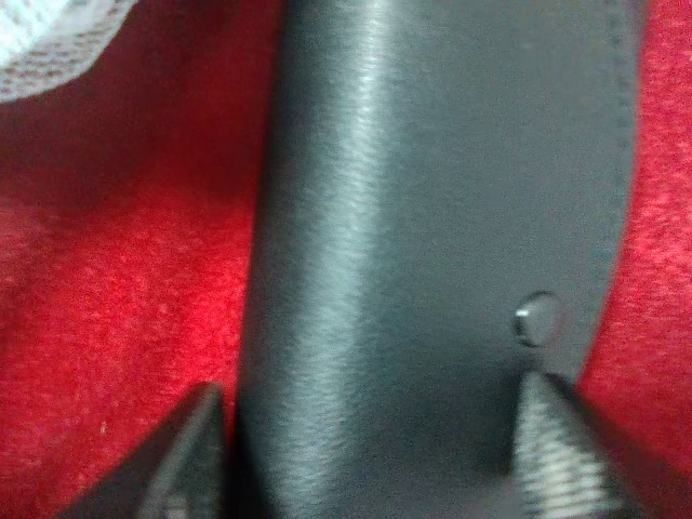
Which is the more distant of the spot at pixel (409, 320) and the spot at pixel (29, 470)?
spot at pixel (29, 470)
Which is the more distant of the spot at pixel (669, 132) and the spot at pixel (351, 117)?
spot at pixel (669, 132)
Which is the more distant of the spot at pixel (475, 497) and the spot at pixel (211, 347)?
spot at pixel (211, 347)
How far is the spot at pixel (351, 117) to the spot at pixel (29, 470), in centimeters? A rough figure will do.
10
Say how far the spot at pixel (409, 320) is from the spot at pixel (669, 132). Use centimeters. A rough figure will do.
8
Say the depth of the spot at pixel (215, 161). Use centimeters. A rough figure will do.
13
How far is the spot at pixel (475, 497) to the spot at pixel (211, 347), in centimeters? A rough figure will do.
6
